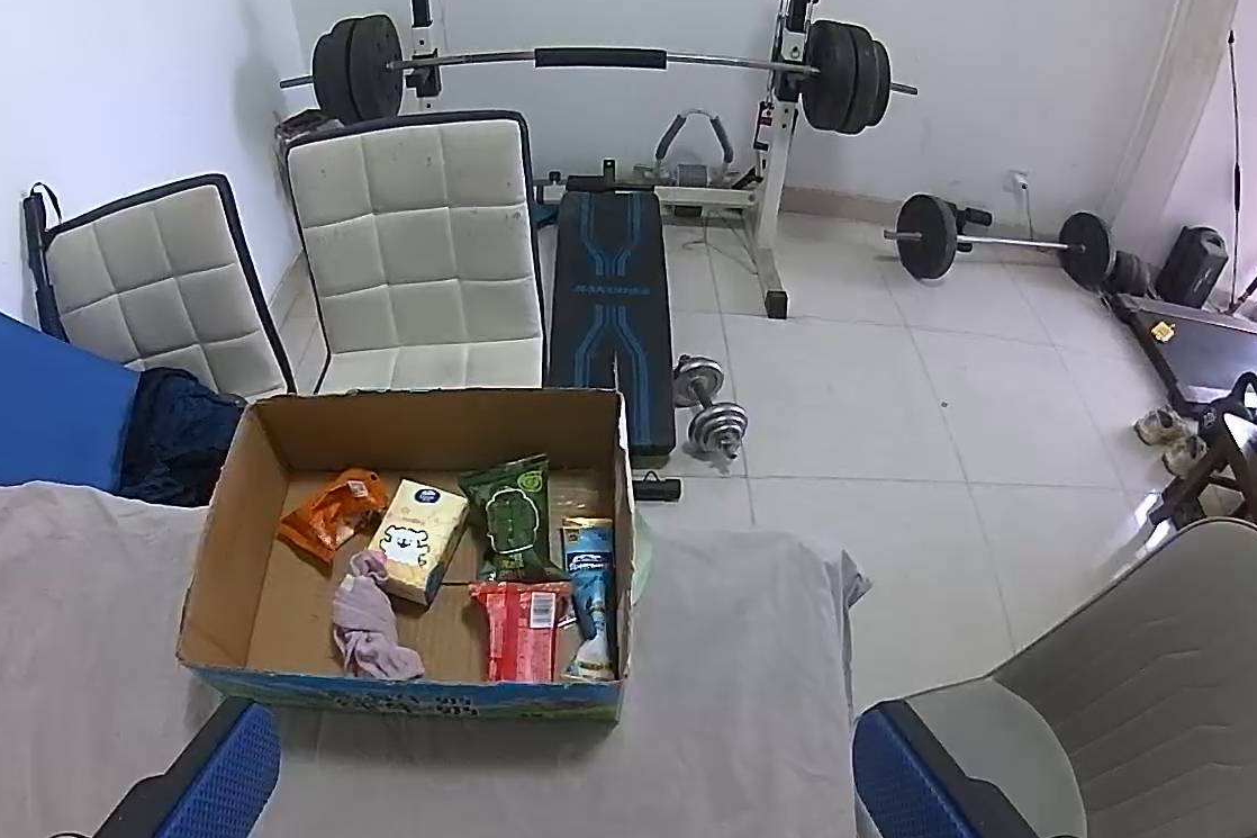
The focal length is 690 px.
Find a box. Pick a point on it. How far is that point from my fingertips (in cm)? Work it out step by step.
Where the fingertips would meet: at (573, 691), depth ≈ 12.9 cm
Box: at (413, 547), depth ≈ 55.3 cm
Ahead = object depth − fingertip depth = 55.3 − 12.9 = 42.4 cm
Right of the fingertips ≈ -12.7 cm
Down from the fingertips ≈ 0.1 cm
Total distance = √(ahead² + right² + down²) = √(42.4² + (-12.7)² + 0.1²) = 44.3 cm
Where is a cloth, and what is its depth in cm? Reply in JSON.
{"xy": [373, 620], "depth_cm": 52.4}
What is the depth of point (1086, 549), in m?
1.398
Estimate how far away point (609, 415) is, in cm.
58.3
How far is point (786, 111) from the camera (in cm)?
163.8
